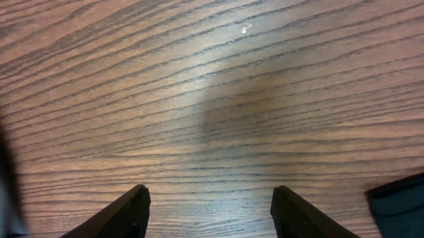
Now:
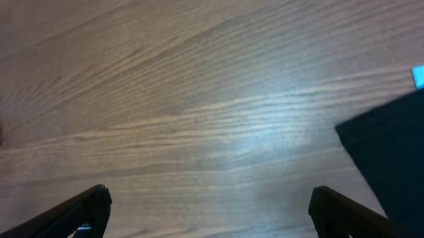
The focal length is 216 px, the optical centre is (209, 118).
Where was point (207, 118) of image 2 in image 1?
[166, 168]
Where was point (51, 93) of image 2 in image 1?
out of view
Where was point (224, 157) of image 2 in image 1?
[198, 224]
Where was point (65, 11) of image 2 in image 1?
out of view
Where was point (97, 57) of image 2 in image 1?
out of view
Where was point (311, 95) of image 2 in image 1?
[338, 143]
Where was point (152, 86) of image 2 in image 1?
[57, 107]
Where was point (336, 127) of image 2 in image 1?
[367, 193]
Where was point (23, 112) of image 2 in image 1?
out of view
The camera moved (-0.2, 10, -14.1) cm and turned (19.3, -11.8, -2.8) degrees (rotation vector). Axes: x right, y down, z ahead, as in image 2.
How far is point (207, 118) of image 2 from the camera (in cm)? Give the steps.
Match in image 1: (166, 168)
Lens distortion: small
Without the rotation = (166, 168) rotated by (-19.3, 11.8, 2.8) degrees = (204, 251)
Shift in y = 251 - 118 = 133 px
Pixels from centre = 251 - 118 = 133 px
Depth = (focal length * move down - pixels from centre * move ahead) / shift = (216 * 10 - 133 * (-14.1)) / 133 = (2160 - (-1875.3)) / 133 = 4035.3 / 133 = 30.3 cm
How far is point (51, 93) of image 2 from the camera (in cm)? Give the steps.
Match in image 1: out of view, so can't triangulate
Depth: about 41.7 cm
